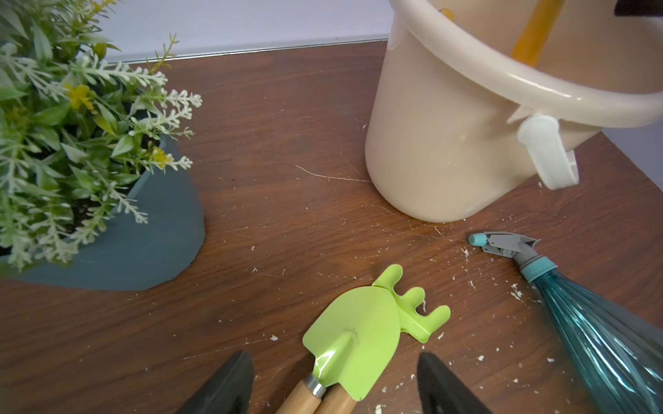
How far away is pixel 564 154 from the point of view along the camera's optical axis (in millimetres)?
137

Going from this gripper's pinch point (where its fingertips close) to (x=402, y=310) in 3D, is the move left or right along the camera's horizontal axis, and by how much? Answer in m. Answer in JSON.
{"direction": "right", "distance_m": 0.072}

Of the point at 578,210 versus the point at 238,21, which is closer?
the point at 578,210

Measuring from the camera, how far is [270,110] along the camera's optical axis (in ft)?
1.13

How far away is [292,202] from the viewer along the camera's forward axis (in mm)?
283

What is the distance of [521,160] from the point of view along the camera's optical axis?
0.17 meters

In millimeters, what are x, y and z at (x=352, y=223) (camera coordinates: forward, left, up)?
(282, -25, -1)

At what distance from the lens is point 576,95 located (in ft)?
0.40

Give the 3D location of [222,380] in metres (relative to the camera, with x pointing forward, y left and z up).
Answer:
(0.075, 0.035, -0.048)

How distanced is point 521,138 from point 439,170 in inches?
2.88

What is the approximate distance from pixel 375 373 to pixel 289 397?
0.248 ft

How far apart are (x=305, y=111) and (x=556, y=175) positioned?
303mm

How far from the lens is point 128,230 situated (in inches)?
5.54

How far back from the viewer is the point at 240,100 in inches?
13.61

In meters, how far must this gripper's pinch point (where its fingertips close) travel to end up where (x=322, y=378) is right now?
0.13

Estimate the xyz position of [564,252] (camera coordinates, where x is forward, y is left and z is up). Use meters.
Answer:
(0.310, -0.311, -0.036)

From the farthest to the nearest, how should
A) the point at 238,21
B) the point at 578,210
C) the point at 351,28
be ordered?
the point at 351,28 → the point at 238,21 → the point at 578,210

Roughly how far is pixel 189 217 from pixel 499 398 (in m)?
0.33

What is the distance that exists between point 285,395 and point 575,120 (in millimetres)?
273

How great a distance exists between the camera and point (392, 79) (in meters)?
0.19

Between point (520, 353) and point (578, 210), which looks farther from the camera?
point (578, 210)

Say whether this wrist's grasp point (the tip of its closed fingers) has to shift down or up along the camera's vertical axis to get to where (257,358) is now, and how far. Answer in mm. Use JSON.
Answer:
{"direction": "down", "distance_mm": 66}

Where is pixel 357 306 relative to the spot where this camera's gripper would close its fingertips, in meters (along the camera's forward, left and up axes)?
(0.138, -0.026, -0.028)

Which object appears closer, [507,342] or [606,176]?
[507,342]

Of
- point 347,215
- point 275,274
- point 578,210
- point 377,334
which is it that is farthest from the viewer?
point 578,210

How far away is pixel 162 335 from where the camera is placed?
0.21 meters

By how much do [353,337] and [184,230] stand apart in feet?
0.57
